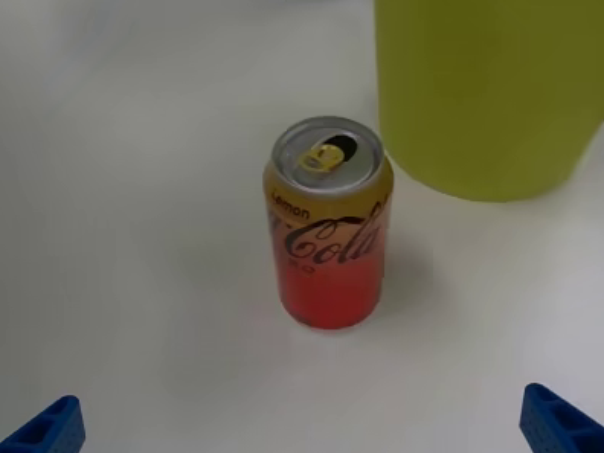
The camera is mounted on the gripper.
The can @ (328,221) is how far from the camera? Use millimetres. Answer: ~283 millimetres.
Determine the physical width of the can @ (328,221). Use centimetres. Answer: ~6.0 centimetres.
